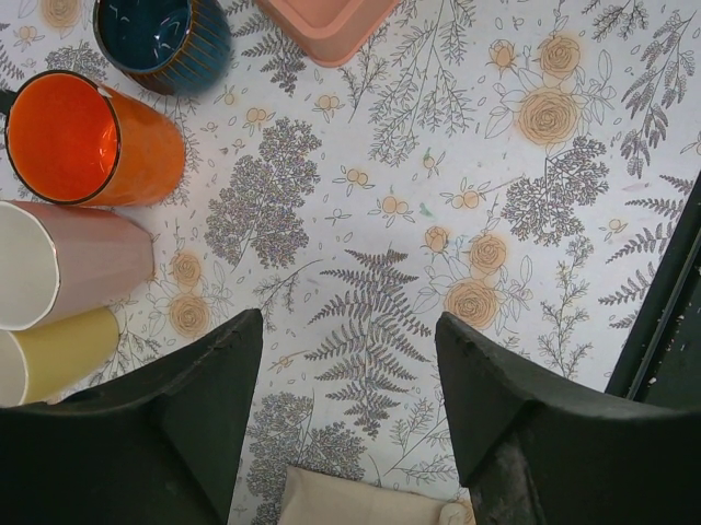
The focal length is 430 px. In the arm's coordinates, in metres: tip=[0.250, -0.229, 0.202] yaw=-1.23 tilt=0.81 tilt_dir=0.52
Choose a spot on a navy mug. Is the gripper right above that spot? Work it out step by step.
Navy mug: pixel (164, 38)
Spot straight below the gripper: (394, 275)
Offset right in the image ≈ -0.187 m
Offset up in the image ≈ 0.188 m
Image right, in the arm's axes = (cos(yaw), sin(yaw)) = (cos(-1.23), sin(-1.23)) = (0.334, -0.942)
Image up, in the arm's axes = (-sin(yaw), cos(yaw)) = (0.942, 0.334)
Move = offset right × image right + offset up × image up = -0.187 × (0.334, -0.942) + 0.188 × (0.942, 0.334) = (0.115, 0.239) m
Goal = tip + move = (0.250, -0.229) + (0.115, 0.239) = (0.365, 0.010) m
Length of the move = √(0.115² + 0.239²) = 0.265 m
Lined up (within 0.02 m)? 0.265 ≥ 0.02, so no
